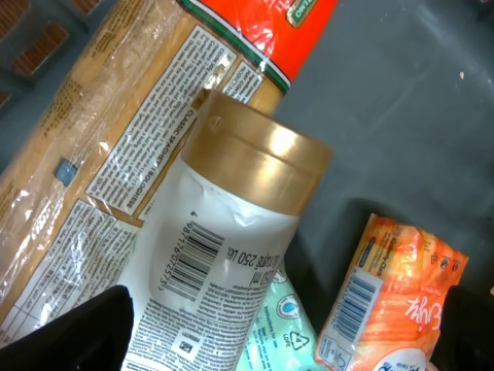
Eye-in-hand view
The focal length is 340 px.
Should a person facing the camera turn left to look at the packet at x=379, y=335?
Yes.
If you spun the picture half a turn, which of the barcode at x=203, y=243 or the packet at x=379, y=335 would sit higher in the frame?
The packet.
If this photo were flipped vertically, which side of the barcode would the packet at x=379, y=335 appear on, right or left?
Right.
